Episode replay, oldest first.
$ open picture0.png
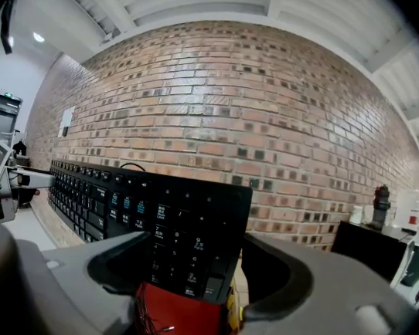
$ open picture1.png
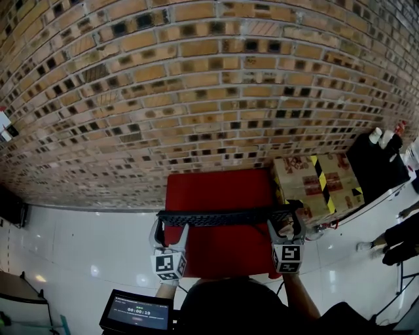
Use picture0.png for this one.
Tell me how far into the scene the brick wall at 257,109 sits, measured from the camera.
About 50.4 centimetres from the camera.

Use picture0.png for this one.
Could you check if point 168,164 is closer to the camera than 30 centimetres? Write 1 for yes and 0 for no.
0

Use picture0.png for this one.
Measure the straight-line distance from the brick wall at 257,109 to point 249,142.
Just about 16.9 centimetres.

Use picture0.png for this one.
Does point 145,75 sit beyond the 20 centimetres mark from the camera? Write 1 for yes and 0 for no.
1

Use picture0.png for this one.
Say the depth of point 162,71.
Somewhere near 55.7 centimetres.

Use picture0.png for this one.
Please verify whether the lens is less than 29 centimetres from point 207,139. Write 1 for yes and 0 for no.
0

